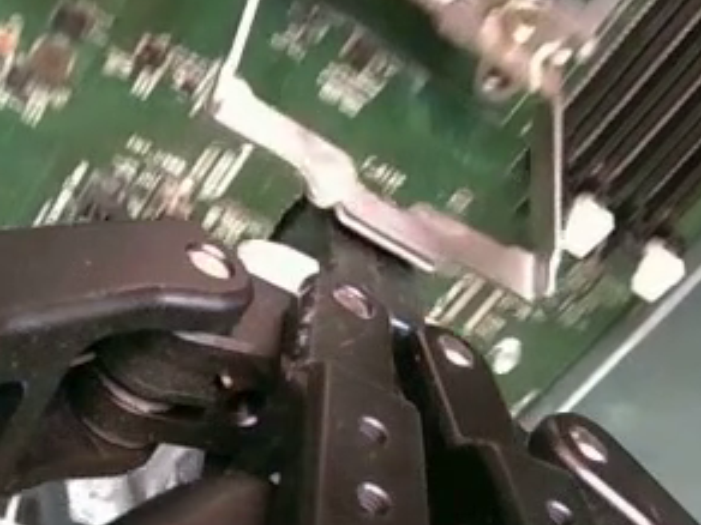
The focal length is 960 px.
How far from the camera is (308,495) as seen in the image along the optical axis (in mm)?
78

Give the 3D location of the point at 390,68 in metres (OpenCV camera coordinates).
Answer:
(0.008, -0.039, 0.192)

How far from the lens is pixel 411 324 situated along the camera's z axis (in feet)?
0.434

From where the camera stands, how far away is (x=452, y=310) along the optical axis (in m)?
0.223

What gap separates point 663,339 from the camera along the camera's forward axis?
21.8 cm

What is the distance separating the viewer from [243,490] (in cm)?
8.4

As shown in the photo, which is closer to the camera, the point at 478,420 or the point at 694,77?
the point at 478,420

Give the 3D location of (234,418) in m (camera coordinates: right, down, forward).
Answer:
(-0.014, 0.019, 0.114)

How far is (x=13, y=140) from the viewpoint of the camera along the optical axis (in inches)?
7.53

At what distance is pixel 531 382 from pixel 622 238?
50 millimetres

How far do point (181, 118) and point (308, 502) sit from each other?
0.129m

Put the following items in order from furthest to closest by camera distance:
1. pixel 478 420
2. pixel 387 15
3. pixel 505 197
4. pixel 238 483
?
1. pixel 505 197
2. pixel 387 15
3. pixel 478 420
4. pixel 238 483

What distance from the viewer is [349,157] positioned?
20.1 cm

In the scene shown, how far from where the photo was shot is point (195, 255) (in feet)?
0.383

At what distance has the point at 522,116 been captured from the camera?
0.201 meters

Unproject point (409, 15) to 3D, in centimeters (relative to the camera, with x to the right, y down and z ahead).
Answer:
(1.1, -4.8, 18.7)

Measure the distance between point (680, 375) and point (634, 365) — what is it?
14 millimetres

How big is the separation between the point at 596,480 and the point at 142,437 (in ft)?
0.174

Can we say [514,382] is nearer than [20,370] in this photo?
No

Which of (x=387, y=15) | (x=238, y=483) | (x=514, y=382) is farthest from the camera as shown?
(x=514, y=382)

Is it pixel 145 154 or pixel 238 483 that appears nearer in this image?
pixel 238 483

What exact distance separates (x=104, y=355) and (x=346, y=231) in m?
0.052

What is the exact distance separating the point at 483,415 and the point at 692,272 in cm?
12.0
